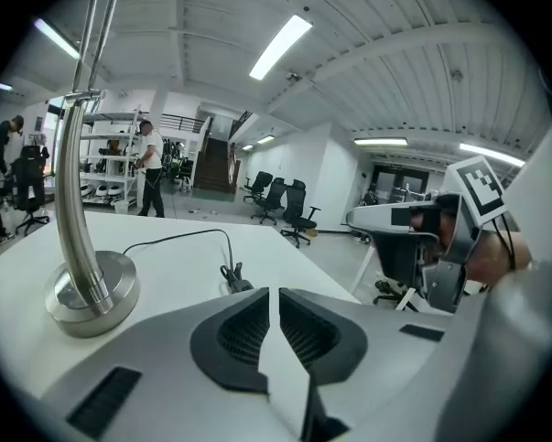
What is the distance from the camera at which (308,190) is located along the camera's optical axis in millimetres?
3347

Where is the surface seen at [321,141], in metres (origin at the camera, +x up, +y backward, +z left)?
(1.967, -3.036, -1.129)

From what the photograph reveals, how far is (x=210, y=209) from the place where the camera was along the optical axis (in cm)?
316.5

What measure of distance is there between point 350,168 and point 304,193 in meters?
2.035

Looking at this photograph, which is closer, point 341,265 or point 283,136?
point 341,265

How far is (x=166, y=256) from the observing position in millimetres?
243

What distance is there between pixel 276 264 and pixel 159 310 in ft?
0.860

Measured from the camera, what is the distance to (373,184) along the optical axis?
13.613ft

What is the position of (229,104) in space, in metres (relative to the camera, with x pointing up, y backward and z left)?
(2.638, -2.482, 1.051)

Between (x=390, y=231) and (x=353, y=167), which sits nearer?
(x=390, y=231)

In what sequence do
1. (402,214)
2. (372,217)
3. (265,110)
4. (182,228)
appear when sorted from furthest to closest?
(265,110)
(182,228)
(372,217)
(402,214)

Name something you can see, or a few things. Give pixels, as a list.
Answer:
- black cord [236,279]

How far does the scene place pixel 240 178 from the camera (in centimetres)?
579.2

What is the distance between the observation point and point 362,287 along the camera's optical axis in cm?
160.6

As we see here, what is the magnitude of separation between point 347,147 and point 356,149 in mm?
471

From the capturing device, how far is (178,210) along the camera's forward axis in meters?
2.634

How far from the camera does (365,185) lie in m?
4.148

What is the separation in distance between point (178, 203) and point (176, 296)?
3402mm
